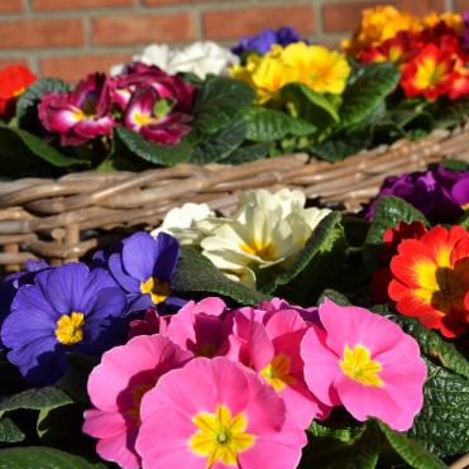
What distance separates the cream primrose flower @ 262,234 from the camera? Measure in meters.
0.548 meters
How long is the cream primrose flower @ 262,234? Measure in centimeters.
5.2 centimeters
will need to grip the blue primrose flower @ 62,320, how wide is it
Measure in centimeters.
4.8 centimeters
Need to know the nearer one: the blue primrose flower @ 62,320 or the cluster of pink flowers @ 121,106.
the blue primrose flower
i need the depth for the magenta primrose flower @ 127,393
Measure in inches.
16.9 inches
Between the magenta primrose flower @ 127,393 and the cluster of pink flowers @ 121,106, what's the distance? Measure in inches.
11.4 inches
